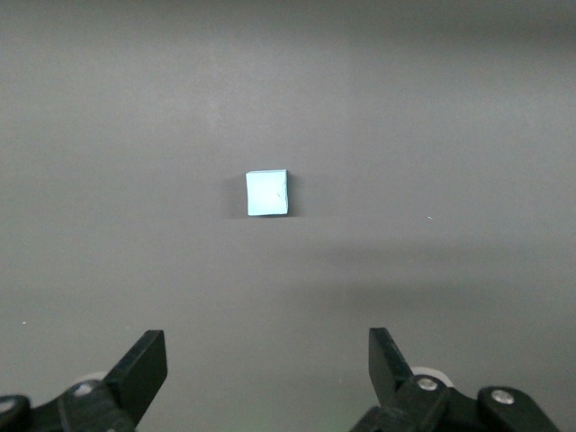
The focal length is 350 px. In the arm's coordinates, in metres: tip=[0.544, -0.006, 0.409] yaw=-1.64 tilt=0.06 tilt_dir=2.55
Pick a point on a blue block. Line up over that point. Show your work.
Blue block: at (266, 186)
Where the gripper would land: (292, 221)
Gap right in the picture ≈ -0.035 m
Gap up in the picture ≈ 0.061 m
Picture right, in the arm's axes = (cos(yaw), sin(yaw)) = (cos(-1.64), sin(-1.64)) = (-0.069, -0.998)
Picture up, in the arm's axes = (-sin(yaw), cos(yaw)) = (0.998, -0.069)
Move = gap right × picture right + gap up × picture up = -0.035 × (-0.069, -0.998) + 0.061 × (0.998, -0.069) = (0.063, 0.031) m
New position = tip + move = (0.544, -0.006) + (0.063, 0.031) = (0.607, 0.025) m
Distance to move = √(0.063² + 0.031²) = 0.070 m
Lined up already (within 0.02 m)? 0.070 ≥ 0.02, so no
